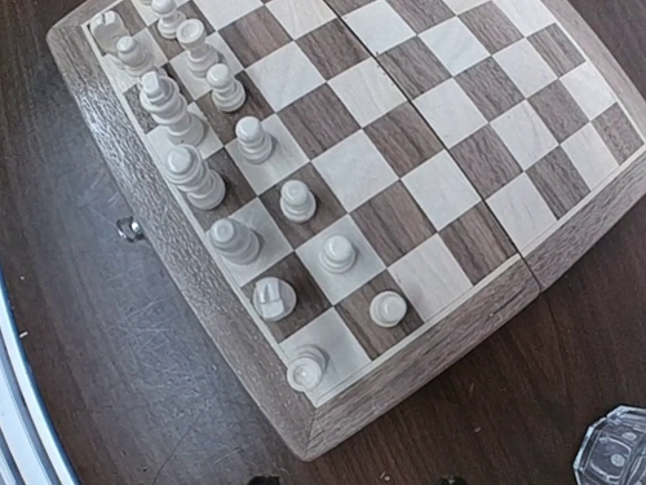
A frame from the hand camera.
Question: At what distance from the camera does pixel [529, 265] appear? Tell me briefly.
Answer: I'd estimate 198 millimeters.

Question: How much distance separates the camera from pixel [367, 445]? Tell me briefly.
Answer: Maybe 210 millimeters.

Question: Quick one: pixel [288, 439] nearer the lens than pixel [558, 289]? Answer yes or no.
Answer: yes

Question: Next, the distance between pixel [529, 265] and pixel [367, 445]. Tell me briefly.
Answer: Close to 123 millimeters.

Question: Now find how far pixel [288, 439] is from pixel [226, 34]. Tell me briefly.
Answer: They're about 204 millimeters apart.

